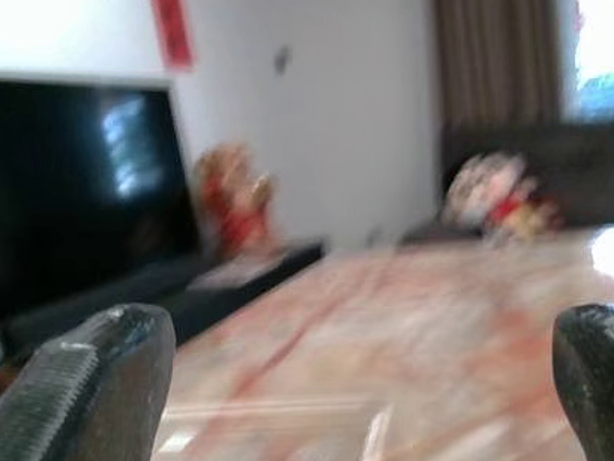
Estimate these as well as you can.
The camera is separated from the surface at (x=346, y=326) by 63.3 cm.
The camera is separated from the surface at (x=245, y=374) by 54.2 cm.
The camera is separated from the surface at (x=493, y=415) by 38.3 cm.
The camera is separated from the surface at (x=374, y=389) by 45.8 cm.
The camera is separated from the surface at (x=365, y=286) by 79.8 cm.
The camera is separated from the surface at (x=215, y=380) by 54.3 cm.
